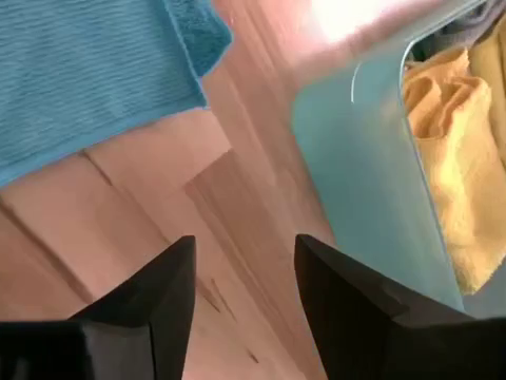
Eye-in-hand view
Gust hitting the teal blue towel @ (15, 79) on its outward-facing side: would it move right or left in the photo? right
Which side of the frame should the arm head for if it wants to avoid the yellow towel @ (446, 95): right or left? left
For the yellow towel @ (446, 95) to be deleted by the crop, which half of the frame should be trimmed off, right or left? right
